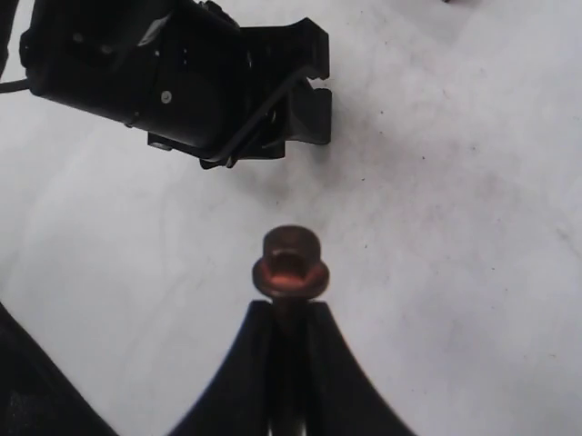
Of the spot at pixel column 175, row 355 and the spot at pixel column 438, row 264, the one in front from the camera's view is the spot at pixel column 438, row 264.
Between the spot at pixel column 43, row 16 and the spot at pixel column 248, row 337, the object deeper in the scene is the spot at pixel column 43, row 16.
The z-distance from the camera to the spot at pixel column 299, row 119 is 10.6 inches.
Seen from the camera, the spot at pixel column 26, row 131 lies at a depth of 16.2 inches.
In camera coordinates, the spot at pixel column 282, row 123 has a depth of 10.1 inches.
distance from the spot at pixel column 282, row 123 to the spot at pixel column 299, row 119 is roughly 0.7 inches
